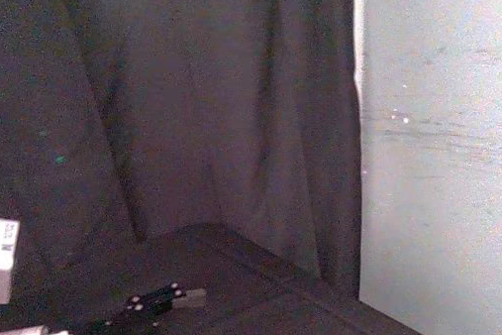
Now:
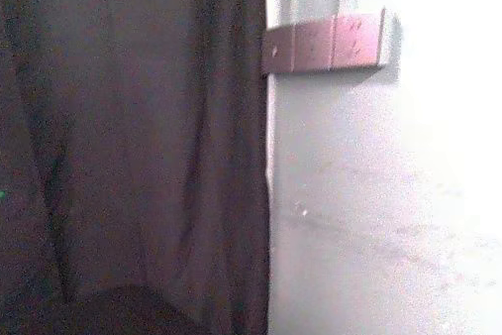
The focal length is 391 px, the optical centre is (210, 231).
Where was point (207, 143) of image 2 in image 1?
[279, 48]
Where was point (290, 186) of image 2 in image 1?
[384, 91]
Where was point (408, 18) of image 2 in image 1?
out of view
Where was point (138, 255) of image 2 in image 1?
[209, 188]
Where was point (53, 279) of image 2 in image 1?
[123, 217]
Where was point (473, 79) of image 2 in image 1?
out of view
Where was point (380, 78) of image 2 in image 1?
out of view
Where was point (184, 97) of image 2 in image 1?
out of view
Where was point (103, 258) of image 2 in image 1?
[172, 193]
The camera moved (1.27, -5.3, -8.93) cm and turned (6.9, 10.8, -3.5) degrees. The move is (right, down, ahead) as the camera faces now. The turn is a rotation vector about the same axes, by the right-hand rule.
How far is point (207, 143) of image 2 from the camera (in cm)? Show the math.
In image 1: (279, 48)
Lens distortion: small
With the camera's turn undone = (279, 48) rotated by (-6.9, -10.8, 3.5) degrees = (212, 107)
Shift in y = 107 − 143 = -36 px
Pixels from centre = 107 − 231 = -124 px
Depth = (focal length × move down − pixels from centre × move ahead) / shift = (391 × (-5.3) − (-124) × (-8.93)) / (-36) = (-2072.3 − 1107.32) / (-36) = -3179.62 / (-36) = 88.3 cm
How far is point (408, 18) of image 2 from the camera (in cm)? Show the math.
In image 1: out of view, so can't triangulate
Depth ≈ 63.0 cm
